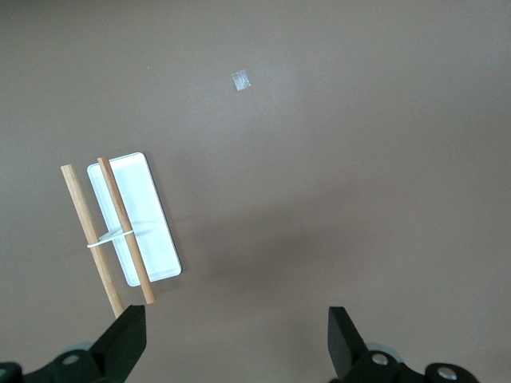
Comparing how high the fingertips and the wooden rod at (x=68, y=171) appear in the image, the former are lower.
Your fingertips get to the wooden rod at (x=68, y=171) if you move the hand 26 cm to the left, 7 cm up and 27 cm forward.
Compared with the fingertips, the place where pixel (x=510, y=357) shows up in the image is lower.
